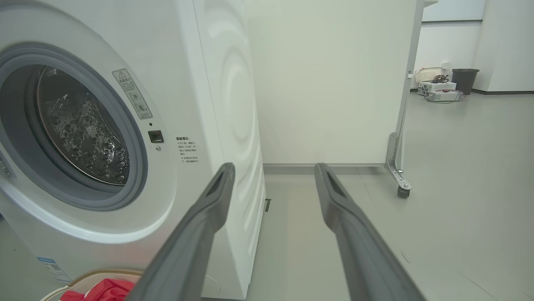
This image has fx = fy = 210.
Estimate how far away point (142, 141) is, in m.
0.351
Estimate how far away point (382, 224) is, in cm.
73.9
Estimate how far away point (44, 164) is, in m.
0.433
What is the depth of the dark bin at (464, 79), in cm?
217.6
